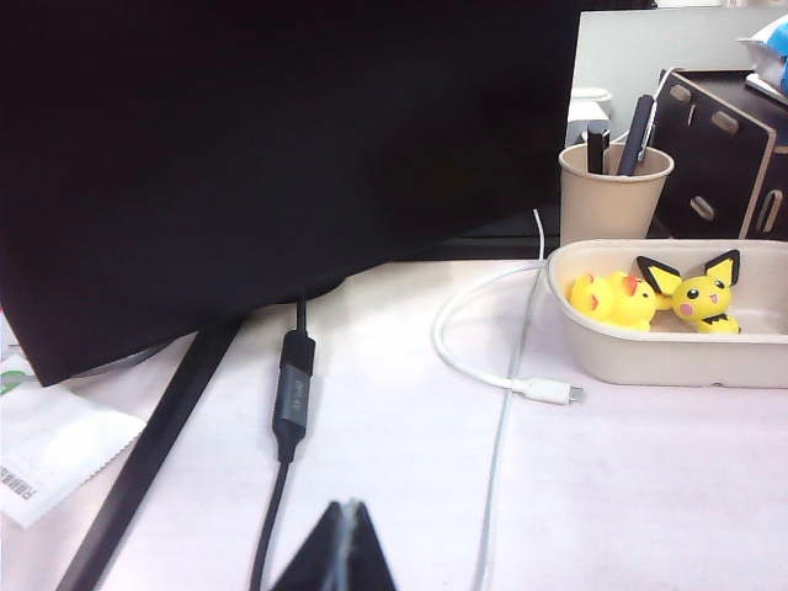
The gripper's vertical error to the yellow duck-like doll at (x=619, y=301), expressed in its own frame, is 9.1 centimeters down.
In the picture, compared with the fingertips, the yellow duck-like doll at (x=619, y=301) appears higher.
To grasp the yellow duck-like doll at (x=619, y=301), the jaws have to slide right.
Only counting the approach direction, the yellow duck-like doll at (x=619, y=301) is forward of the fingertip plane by 23.9 centimeters.
